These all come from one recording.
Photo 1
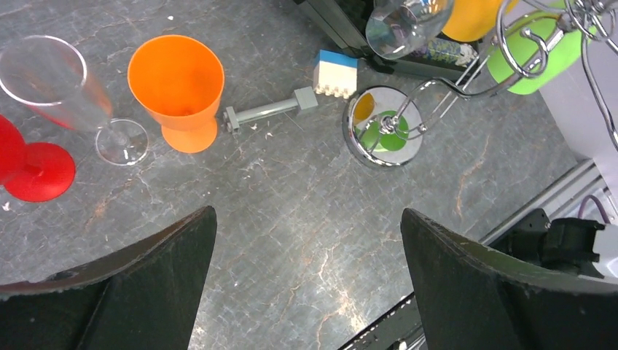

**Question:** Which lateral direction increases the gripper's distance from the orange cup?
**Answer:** Right.

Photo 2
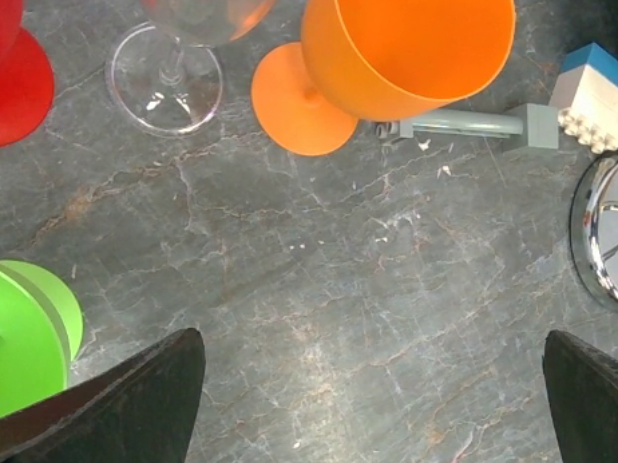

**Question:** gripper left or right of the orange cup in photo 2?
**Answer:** Left.

